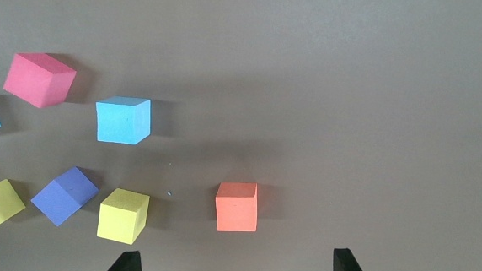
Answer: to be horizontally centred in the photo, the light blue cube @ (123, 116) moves right.
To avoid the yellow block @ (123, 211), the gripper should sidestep right.
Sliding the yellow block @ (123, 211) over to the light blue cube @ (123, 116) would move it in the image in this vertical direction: up.
